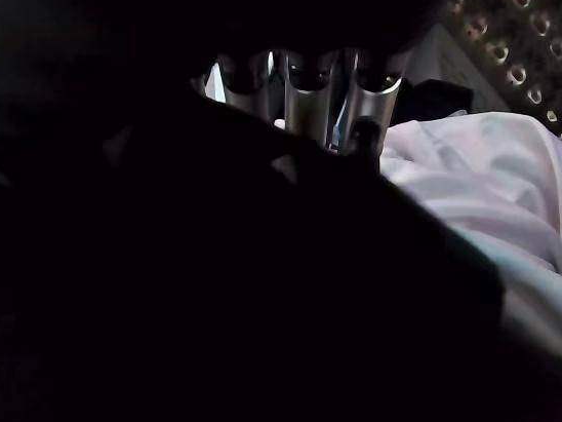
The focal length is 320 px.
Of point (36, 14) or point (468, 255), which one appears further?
point (468, 255)

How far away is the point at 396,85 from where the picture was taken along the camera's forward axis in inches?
4.24

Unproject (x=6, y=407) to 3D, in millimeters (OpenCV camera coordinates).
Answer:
(-46, 33, 50)

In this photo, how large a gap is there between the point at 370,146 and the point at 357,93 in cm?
2.0

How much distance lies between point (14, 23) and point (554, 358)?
12.7 cm

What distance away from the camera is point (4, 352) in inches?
2.11

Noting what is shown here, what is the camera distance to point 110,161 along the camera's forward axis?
72mm

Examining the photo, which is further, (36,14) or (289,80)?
(289,80)

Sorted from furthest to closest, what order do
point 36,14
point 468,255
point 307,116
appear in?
1. point 307,116
2. point 468,255
3. point 36,14

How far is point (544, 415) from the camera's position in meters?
0.072

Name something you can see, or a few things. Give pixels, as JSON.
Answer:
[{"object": "clothes", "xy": [489, 182]}]

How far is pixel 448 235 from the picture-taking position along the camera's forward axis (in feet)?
0.297

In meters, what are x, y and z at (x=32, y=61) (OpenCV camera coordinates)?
(-0.039, -0.023, 0.051)

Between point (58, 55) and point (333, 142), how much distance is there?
4.33 inches

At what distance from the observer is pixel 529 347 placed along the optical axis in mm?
82

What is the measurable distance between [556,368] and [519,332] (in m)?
0.012

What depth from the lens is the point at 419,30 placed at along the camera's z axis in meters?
0.072

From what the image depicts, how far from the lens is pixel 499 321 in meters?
0.084
